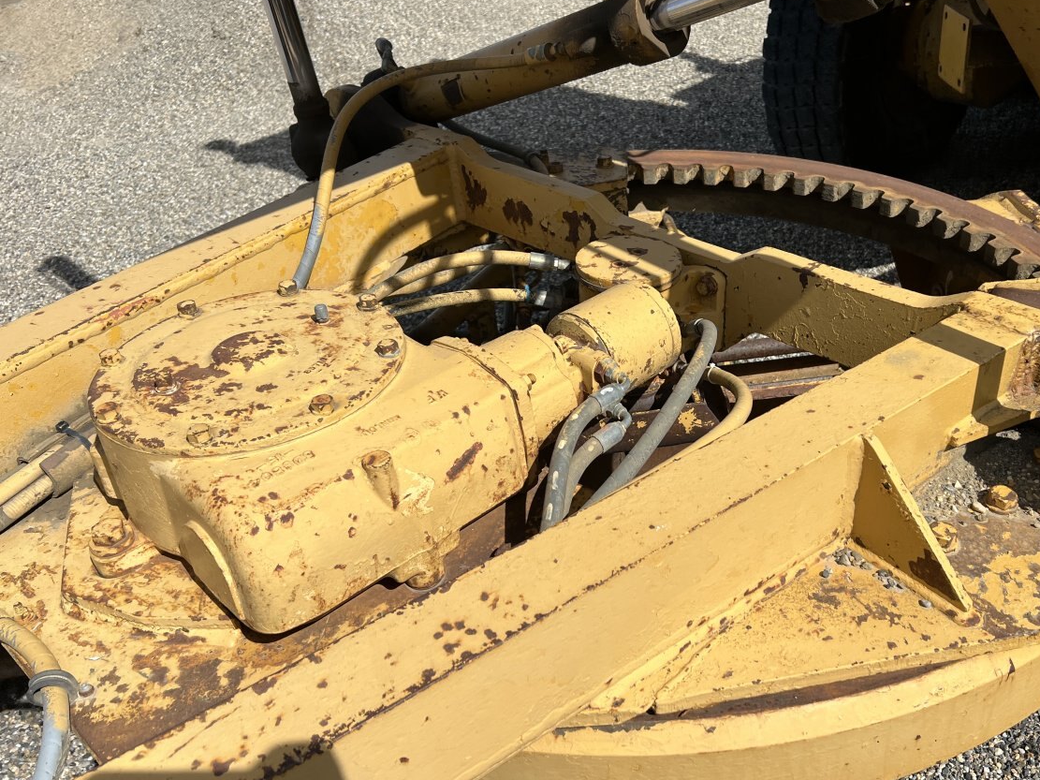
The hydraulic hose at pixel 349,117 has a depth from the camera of 1.99 m.
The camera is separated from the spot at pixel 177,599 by 1.36 m.
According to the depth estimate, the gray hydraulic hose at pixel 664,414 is 1.52 m from the camera.
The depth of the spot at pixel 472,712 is 1.15 m.
